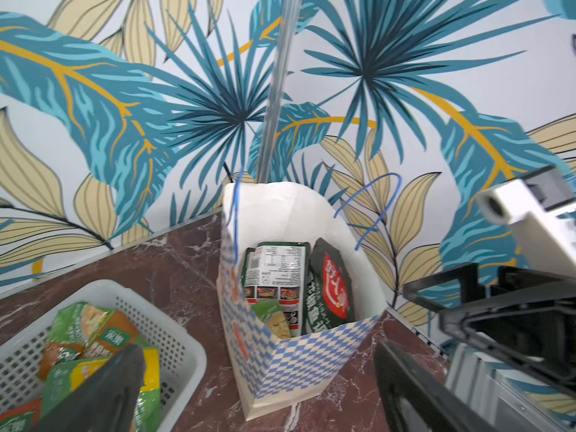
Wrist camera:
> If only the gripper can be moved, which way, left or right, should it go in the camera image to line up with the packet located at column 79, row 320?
Left.
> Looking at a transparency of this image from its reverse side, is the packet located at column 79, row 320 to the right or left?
Right.
